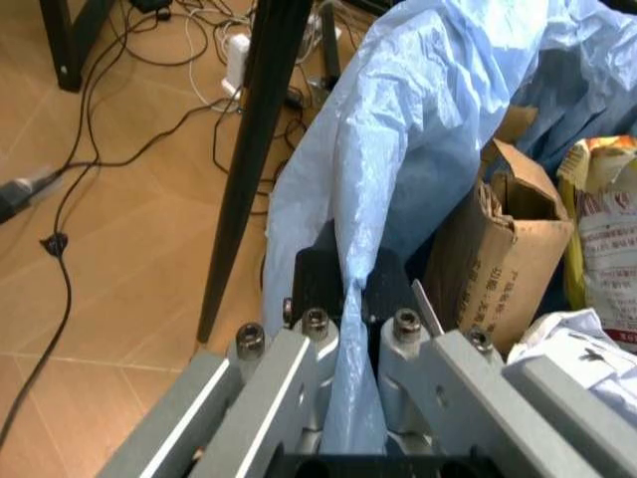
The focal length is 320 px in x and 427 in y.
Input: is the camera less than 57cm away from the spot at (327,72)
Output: no
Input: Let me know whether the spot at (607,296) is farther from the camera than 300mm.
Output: no
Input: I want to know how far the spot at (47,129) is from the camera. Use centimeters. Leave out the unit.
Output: 90.2
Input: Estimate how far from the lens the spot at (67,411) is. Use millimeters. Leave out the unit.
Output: 631
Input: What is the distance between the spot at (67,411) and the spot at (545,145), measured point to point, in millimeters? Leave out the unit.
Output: 818
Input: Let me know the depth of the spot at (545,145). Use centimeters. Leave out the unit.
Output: 16.0
